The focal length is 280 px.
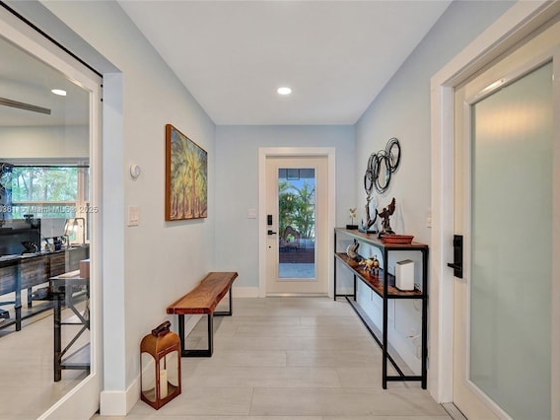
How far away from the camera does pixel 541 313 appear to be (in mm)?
1160

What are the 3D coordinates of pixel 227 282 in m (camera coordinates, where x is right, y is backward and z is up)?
(-0.59, -3.17, -0.82)

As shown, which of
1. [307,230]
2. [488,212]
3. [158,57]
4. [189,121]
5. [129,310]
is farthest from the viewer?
[307,230]

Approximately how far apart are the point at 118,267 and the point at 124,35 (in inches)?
55.7

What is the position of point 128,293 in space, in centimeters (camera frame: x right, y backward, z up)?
(-95, -178, -52)

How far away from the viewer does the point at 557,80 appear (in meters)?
1.06

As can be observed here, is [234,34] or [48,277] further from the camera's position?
[234,34]

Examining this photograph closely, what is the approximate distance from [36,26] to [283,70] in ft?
5.38

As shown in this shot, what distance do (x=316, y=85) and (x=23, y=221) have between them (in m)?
2.44

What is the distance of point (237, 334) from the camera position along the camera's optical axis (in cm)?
284

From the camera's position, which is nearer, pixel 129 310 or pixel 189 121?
pixel 129 310

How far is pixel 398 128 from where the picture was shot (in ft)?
7.99

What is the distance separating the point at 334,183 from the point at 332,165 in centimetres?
27

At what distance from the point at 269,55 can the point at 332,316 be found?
9.18ft

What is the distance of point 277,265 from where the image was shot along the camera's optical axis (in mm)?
4209

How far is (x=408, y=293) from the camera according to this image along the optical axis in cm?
199

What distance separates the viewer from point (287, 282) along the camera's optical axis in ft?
13.8

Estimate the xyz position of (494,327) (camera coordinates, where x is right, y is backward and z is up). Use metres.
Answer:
(1.13, -1.44, -0.62)

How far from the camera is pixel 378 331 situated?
2.87 m

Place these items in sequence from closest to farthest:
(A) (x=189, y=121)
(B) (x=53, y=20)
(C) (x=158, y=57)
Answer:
(B) (x=53, y=20) → (C) (x=158, y=57) → (A) (x=189, y=121)

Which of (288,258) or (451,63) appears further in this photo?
(288,258)

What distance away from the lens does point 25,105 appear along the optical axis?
1.33m

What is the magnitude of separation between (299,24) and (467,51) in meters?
1.01
